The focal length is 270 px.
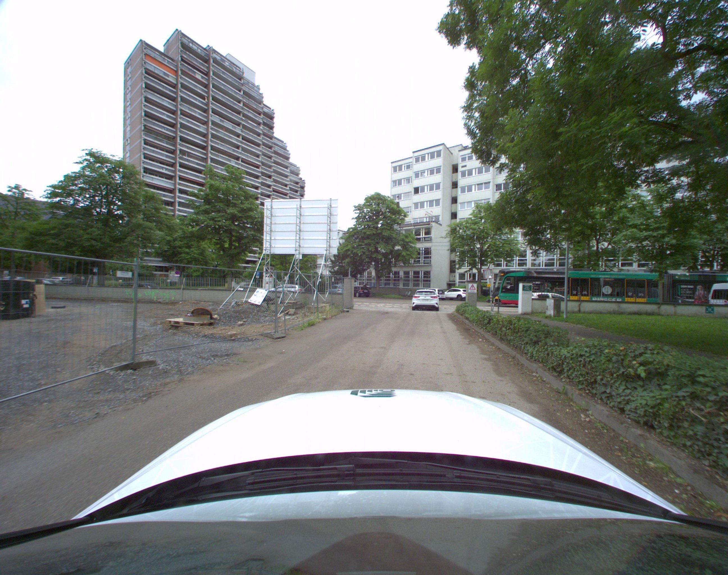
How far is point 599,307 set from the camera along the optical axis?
15.1 m

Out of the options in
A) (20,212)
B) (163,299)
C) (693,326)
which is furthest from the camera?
(20,212)

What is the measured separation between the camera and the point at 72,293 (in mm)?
20634

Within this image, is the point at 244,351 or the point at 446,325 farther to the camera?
the point at 446,325

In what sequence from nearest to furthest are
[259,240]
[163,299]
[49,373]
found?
[49,373] < [163,299] < [259,240]

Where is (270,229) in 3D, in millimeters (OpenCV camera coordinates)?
(-6402, -3605, 17754)

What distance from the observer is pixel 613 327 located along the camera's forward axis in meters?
9.45

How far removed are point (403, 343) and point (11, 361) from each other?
8.10 metres

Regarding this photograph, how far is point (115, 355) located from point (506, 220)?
9.91 metres

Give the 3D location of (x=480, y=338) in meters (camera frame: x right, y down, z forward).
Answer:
(3.21, 1.49, 7.89)

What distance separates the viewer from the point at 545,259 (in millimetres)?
41858

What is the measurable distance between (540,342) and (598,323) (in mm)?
8106

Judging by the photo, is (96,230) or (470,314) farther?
(96,230)

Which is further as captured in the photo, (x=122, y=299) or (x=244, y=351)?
(x=122, y=299)

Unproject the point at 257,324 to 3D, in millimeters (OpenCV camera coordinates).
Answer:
(-4081, 1389, 9979)

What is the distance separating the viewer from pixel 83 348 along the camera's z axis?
20.6 feet

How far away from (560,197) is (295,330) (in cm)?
786

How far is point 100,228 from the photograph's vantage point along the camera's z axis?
24259 millimetres

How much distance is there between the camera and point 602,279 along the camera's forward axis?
22.8m

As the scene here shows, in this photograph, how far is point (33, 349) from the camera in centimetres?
605

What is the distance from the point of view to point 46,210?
23.6m

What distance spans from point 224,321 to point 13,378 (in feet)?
17.9

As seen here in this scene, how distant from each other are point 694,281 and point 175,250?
5795cm
